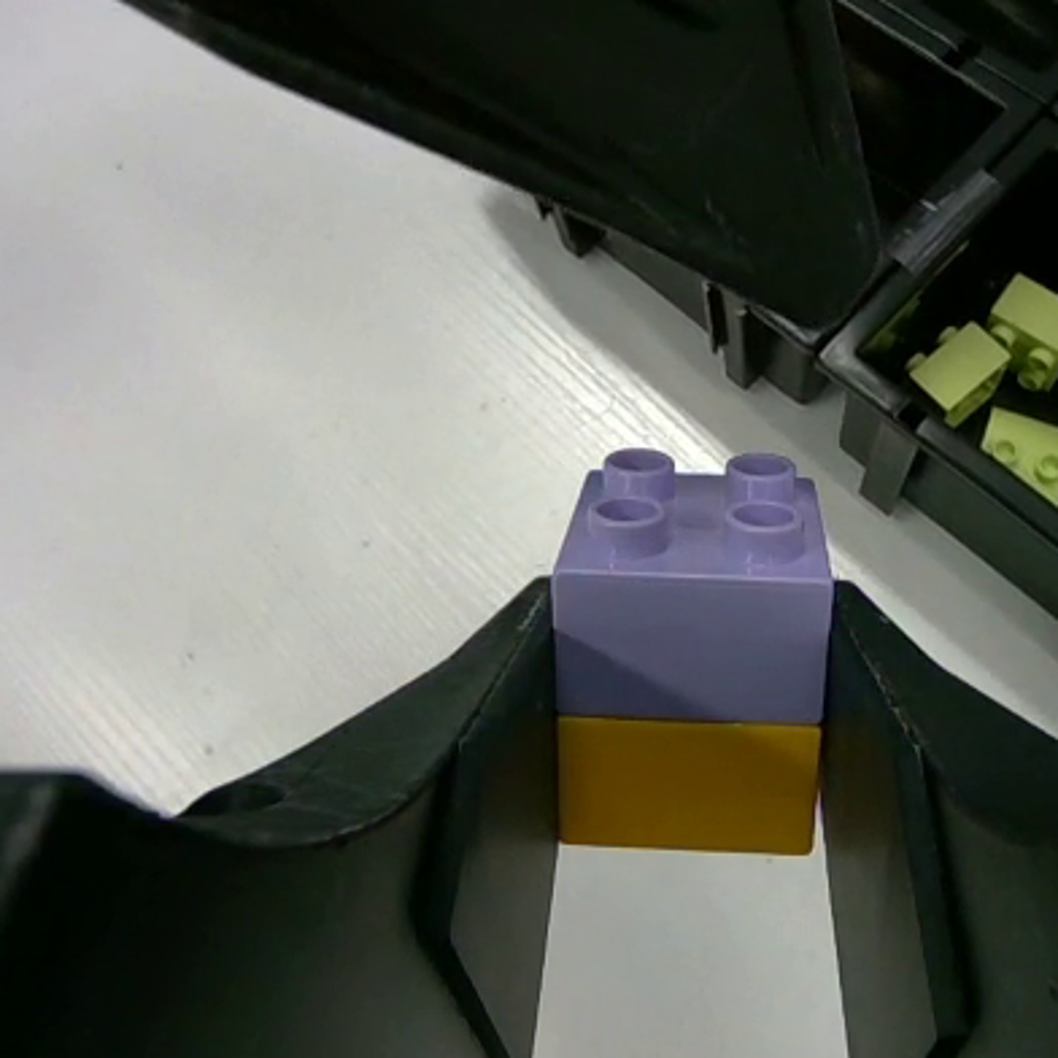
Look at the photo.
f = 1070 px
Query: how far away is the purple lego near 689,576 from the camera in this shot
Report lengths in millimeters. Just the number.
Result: 118
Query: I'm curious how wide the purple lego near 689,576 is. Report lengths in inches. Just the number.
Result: 1.2
